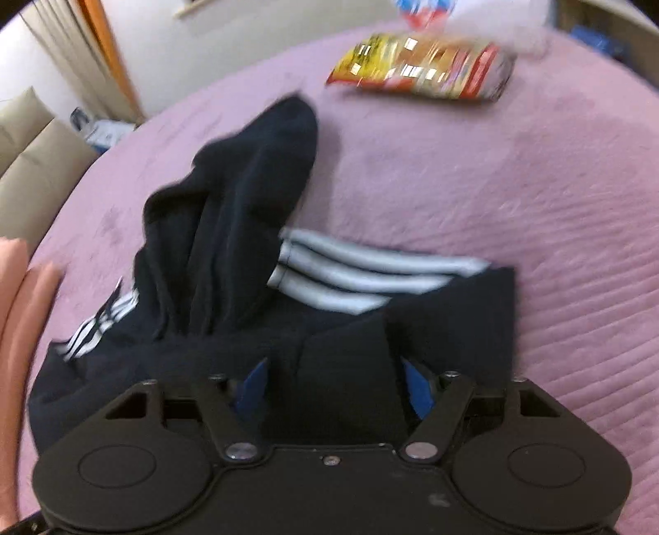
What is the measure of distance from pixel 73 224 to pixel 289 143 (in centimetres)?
78.0

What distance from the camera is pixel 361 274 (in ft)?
0.701

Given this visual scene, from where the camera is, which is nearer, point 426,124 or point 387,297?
point 387,297

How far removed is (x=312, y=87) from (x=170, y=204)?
0.342m

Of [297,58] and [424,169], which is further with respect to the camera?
[297,58]

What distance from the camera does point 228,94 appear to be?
636 millimetres

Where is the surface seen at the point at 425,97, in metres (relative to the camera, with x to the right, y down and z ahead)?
(0.122, -0.253, 0.336)

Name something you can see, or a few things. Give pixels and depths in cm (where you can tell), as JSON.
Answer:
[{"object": "garment", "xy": [231, 231], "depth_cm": 22.8}, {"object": "folded peach blanket", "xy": [25, 296]}]

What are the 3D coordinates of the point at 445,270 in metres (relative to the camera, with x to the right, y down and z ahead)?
(0.074, -0.011, 0.192)

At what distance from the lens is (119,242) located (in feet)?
1.371

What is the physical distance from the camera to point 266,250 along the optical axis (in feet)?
0.728

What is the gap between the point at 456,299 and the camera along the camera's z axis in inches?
5.82

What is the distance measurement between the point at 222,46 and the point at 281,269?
1.569m

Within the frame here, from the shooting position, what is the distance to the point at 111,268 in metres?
0.384

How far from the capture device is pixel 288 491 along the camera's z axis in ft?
0.149

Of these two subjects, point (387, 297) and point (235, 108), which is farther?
point (235, 108)

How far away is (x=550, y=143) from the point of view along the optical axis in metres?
0.235

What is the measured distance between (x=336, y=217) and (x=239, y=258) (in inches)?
3.74
